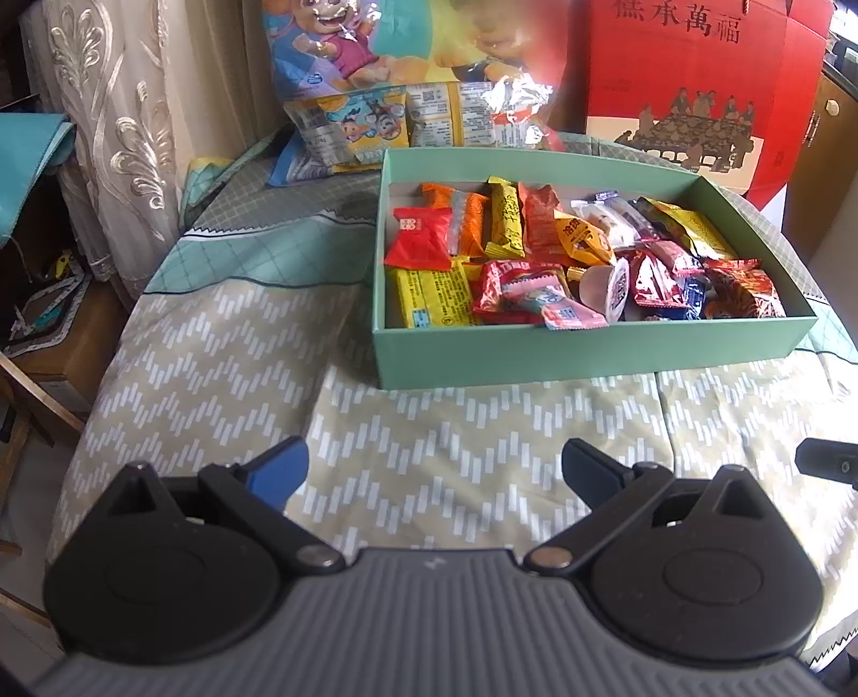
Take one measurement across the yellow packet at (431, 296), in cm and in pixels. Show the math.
Real span ≈ 4.9 cm
Opposite edges: (400, 302), (470, 290)
Apparent span = sqrt((470 - 400)^2 + (302 - 290)^2) = 71 px
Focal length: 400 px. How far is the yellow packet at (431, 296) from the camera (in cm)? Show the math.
Distance = focal length * real span / apparent span = 400 * 4.9 / 71 = 27.6 cm
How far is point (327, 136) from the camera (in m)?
0.397
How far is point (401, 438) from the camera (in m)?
0.232
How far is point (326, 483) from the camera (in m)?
0.214
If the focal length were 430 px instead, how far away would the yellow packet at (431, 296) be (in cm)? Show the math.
Distance = focal length * real span / apparent span = 430 * 4.9 / 71 = 29.7 cm
